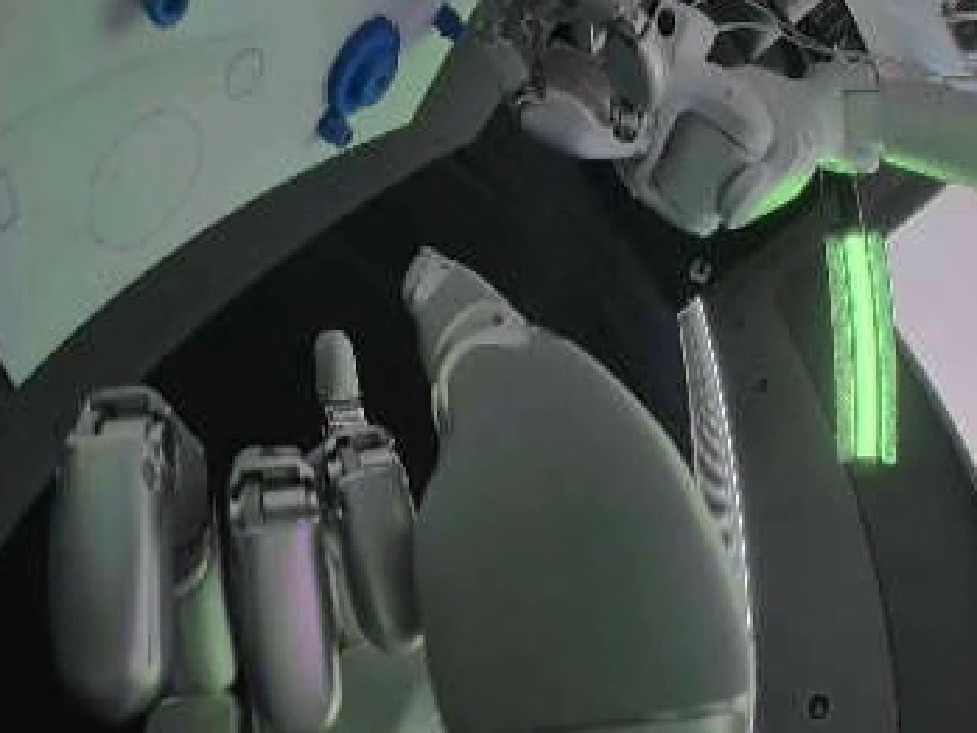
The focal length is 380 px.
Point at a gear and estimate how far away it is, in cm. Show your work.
Position in the image: (365, 68)
Opposite edges: (328, 141), (388, 20)
Size in pixels = sqrt((388 - 328)^2 + (141 - 20)^2) = 135 px
Actual size: about 7.8 cm
Depth = focal length * actual size / size in pixels = 380 * 7.8 / 135 = 22.0 cm
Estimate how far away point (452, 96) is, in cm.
42.9
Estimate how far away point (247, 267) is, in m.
0.301
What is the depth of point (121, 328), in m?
0.184
